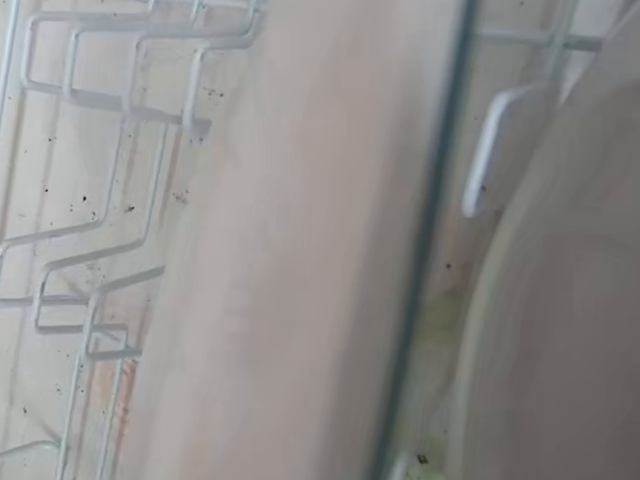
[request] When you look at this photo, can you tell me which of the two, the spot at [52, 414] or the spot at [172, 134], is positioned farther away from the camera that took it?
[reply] The spot at [52, 414]
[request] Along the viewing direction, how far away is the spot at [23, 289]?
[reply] Roughly 13 inches
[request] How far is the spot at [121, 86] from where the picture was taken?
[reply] Roughly 11 inches
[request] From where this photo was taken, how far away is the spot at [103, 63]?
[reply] Roughly 11 inches
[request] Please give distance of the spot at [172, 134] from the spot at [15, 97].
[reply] Roughly 4 inches
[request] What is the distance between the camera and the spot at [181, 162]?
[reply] Roughly 11 inches
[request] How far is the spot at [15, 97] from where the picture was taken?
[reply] Roughly 12 inches
